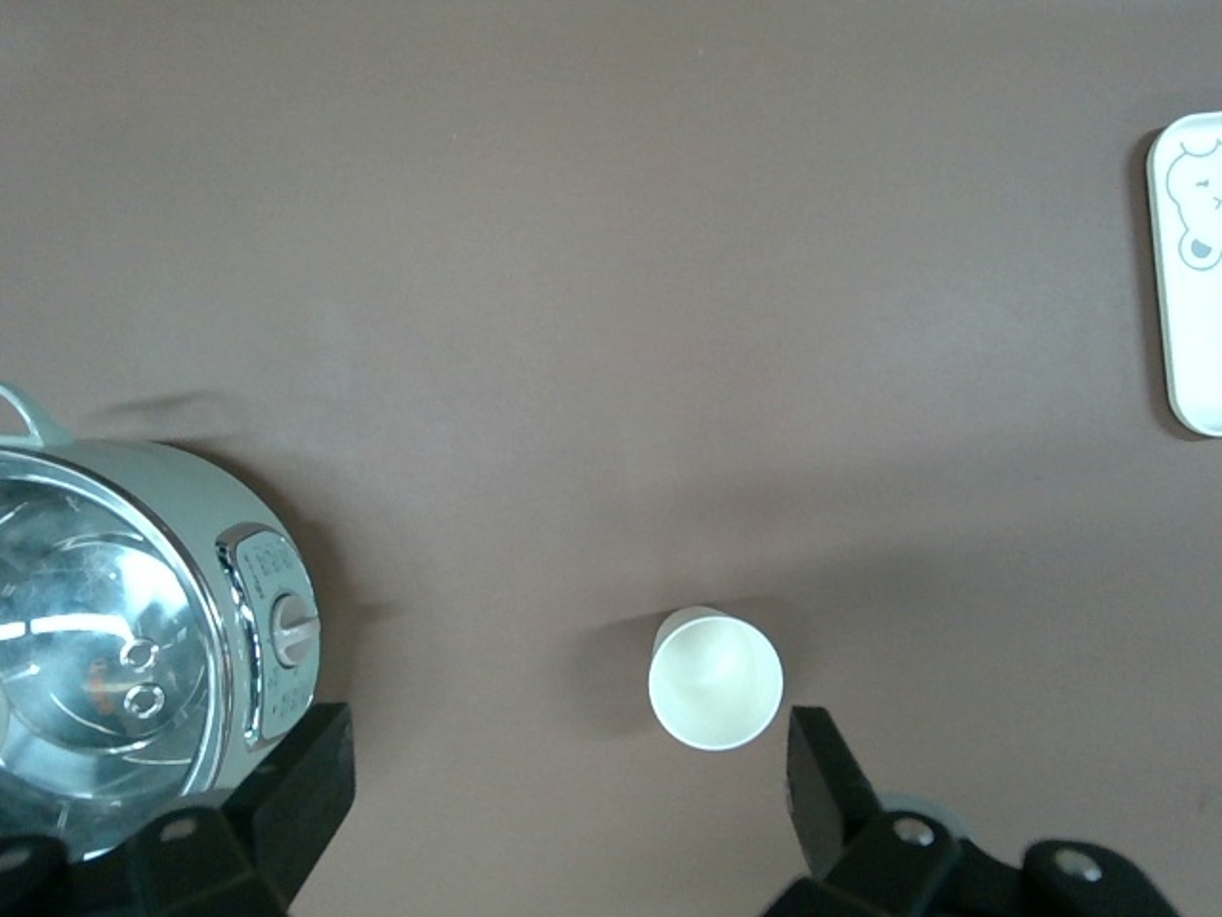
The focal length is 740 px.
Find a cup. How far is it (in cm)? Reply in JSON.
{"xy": [715, 669], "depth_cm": 43.8}
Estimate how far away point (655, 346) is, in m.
0.501
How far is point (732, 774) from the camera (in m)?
0.505
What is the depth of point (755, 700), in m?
0.427
